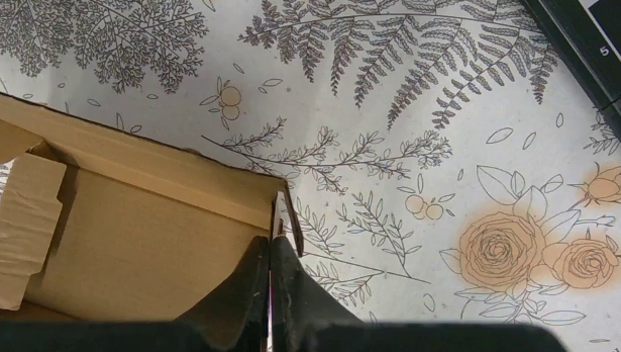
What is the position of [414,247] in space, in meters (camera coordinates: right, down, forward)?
(0.052, 0.036, 0.227)

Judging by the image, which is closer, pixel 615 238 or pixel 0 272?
pixel 0 272

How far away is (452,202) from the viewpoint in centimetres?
22.0

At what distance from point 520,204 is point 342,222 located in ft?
0.28

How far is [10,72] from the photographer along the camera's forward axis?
0.720ft

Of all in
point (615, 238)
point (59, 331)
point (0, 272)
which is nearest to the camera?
point (59, 331)

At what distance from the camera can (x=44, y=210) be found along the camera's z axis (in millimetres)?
198

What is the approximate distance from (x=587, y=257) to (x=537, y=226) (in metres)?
0.03

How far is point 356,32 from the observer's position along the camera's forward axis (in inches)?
8.10

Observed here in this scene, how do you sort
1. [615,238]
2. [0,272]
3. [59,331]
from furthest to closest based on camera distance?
[615,238]
[0,272]
[59,331]

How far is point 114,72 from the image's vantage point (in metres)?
0.22

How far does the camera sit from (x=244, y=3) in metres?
0.21

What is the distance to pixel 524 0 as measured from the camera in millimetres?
183

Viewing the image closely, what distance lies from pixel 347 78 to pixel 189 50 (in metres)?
0.08

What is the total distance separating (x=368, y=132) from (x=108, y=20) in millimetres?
140

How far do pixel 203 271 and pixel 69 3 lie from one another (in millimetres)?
152

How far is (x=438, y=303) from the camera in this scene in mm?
232

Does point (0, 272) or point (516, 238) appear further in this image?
point (516, 238)

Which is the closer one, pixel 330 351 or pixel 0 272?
pixel 330 351

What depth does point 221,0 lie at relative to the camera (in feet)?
0.68

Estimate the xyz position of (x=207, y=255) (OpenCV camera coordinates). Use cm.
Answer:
(-5.5, 4.2, 22.6)

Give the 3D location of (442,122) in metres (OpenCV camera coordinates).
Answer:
(0.062, -0.025, 0.212)

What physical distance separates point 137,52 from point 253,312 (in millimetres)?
176
